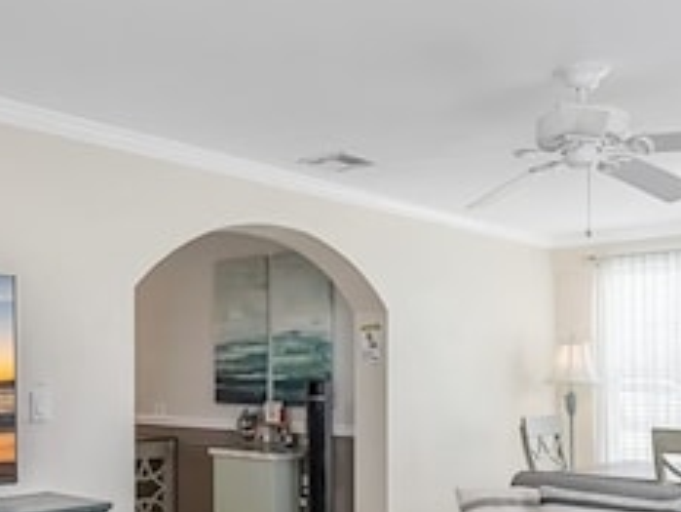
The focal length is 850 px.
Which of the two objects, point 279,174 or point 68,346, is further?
point 279,174

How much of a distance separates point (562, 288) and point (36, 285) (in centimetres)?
474

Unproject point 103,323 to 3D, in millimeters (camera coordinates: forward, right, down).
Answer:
(3592, -1026, 298)

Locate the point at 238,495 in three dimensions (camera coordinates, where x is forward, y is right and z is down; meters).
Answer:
(5.69, -0.72, 1.67)

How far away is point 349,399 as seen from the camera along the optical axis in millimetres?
5590

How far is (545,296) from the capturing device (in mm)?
6916

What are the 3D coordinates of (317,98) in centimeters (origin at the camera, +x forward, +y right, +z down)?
(344, -10, -60)

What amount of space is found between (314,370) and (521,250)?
200cm

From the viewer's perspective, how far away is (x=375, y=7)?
2.66m

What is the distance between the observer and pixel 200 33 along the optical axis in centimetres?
279

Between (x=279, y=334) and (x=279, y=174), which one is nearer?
(x=279, y=174)

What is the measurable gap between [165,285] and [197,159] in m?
2.85

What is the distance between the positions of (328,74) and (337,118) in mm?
509

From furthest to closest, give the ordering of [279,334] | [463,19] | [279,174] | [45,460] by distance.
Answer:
[279,334] → [279,174] → [45,460] → [463,19]

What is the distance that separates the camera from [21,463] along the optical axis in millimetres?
3206

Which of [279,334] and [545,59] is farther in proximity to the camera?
[279,334]

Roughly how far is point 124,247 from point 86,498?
44.7 inches

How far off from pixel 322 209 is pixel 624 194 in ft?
6.19

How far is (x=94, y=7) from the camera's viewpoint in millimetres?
2579

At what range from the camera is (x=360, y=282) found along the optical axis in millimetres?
5095

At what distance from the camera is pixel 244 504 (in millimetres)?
5647

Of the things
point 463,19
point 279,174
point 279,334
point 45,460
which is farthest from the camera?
point 279,334

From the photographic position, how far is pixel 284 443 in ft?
18.6
